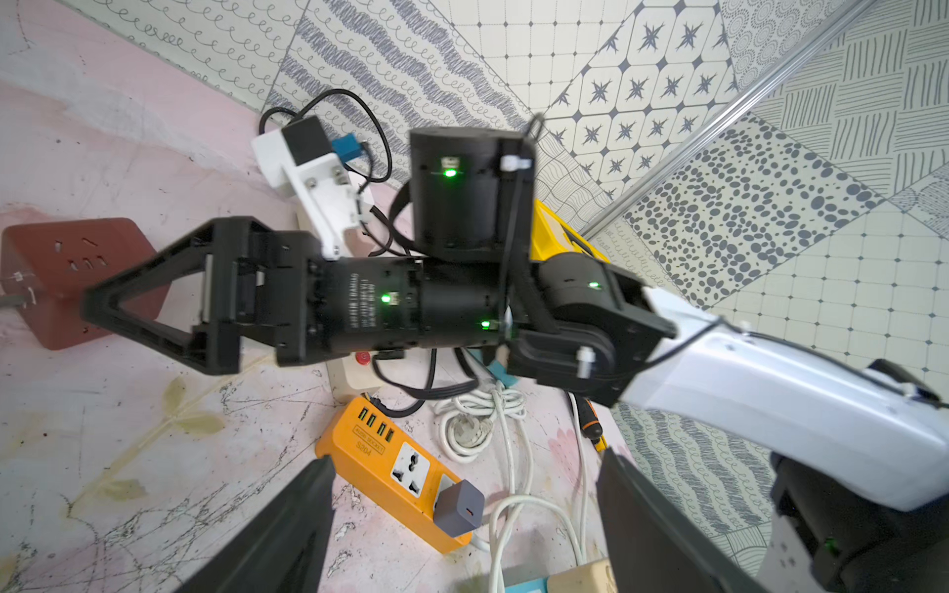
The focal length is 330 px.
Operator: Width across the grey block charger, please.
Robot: about 48 mm
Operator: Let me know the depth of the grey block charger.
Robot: about 277 mm
